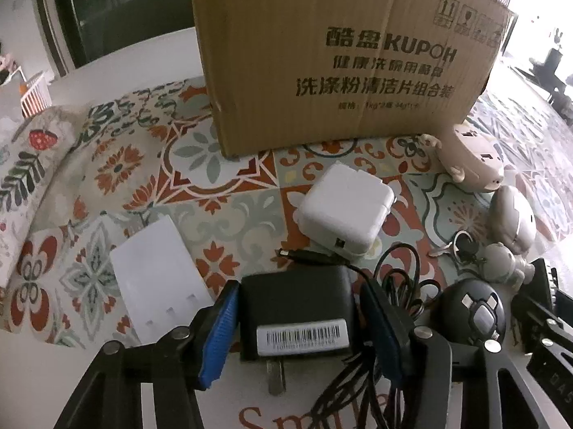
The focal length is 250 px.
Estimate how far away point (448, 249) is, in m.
0.152
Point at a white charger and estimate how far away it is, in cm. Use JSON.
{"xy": [343, 212], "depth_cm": 12.8}
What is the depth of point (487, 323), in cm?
10.0
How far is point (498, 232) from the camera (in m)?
0.144
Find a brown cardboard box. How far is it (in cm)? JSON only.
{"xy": [320, 42], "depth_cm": 11.4}
